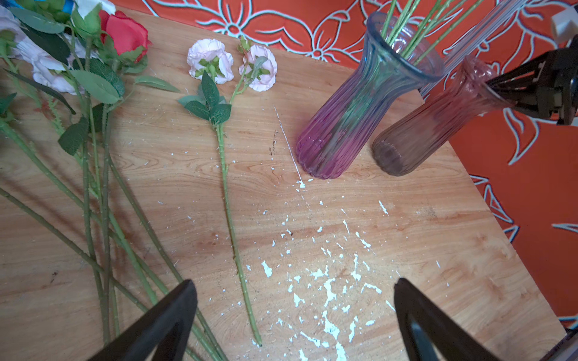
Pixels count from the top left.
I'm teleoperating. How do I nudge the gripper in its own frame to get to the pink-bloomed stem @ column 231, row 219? 8.6 cm to the left / 9.2 cm down / 16.5 cm forward
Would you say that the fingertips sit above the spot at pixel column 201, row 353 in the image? yep
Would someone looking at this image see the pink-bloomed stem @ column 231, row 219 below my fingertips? nope
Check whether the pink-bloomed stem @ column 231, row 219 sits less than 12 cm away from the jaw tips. nope
